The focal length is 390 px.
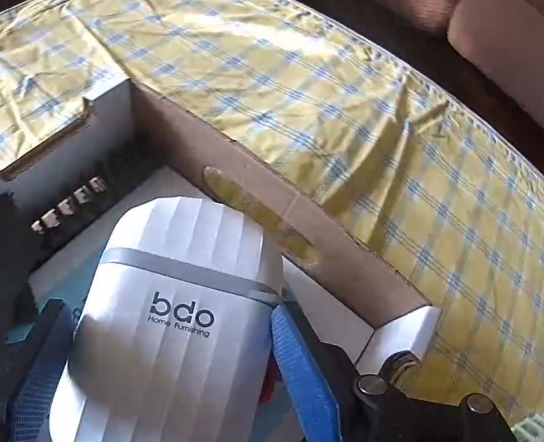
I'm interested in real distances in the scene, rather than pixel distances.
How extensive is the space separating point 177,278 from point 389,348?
9.4cm

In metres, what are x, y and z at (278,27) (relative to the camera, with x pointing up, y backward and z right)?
(0.180, -0.338, 0.014)

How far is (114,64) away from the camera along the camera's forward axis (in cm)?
25.4

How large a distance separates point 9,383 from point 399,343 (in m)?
0.136

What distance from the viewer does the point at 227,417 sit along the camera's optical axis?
0.102m

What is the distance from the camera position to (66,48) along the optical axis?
0.257m

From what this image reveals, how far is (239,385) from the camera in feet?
0.351

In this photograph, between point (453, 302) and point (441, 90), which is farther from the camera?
point (441, 90)

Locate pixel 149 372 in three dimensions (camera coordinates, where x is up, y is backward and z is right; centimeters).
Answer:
(-4.2, -9.8, -3.2)

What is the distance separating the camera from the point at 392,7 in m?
0.714

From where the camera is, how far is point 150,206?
5.11 inches

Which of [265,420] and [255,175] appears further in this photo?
[255,175]

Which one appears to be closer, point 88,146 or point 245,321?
point 245,321

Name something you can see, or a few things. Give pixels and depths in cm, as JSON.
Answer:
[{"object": "cardboard box", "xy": [277, 196], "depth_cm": 16.7}, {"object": "white ribbed case", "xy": [175, 355], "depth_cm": 10.2}]

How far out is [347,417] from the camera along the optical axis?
0.239 ft

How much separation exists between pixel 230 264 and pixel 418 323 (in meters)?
0.081

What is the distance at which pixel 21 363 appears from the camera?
0.225 feet

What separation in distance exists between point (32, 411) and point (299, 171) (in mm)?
196
